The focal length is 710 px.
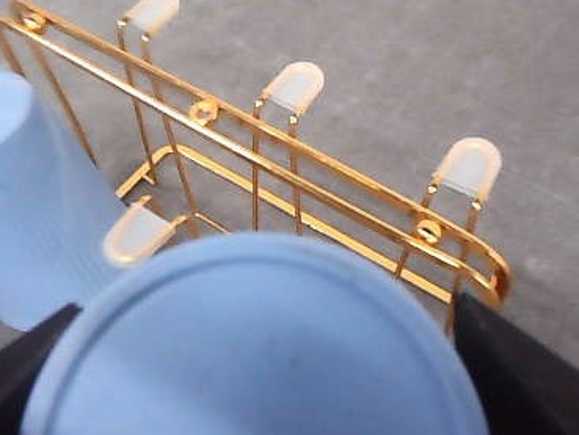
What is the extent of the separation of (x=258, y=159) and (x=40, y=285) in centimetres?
14.1

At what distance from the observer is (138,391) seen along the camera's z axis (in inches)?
3.82

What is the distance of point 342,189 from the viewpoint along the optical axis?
1.438ft

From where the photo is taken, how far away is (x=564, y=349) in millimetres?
379

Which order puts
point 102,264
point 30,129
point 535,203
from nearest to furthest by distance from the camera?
point 30,129 < point 102,264 < point 535,203

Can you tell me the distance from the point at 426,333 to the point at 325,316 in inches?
0.52

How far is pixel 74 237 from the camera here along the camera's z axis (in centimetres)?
31.7

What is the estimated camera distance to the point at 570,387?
9.5 centimetres

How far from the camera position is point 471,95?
471 mm

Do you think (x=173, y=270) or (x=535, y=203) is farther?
(x=535, y=203)

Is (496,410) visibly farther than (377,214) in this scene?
No

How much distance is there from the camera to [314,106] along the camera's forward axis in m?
0.472

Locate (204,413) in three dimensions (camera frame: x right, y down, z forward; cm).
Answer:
(-1.1, 2.6, 9.6)

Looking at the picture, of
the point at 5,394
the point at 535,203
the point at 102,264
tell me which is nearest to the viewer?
the point at 5,394

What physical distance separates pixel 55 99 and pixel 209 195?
142mm

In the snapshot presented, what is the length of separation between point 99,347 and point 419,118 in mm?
389

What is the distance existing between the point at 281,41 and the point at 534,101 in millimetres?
178

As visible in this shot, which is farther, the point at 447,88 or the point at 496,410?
the point at 447,88

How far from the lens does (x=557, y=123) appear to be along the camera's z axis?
455 millimetres

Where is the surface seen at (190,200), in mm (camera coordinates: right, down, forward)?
(-60, -10, 427)

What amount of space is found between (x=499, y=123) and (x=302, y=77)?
0.206 metres

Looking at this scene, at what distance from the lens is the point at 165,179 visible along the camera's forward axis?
0.447 metres

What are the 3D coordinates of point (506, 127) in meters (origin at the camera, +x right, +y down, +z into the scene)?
(0.138, -0.057, 0.455)
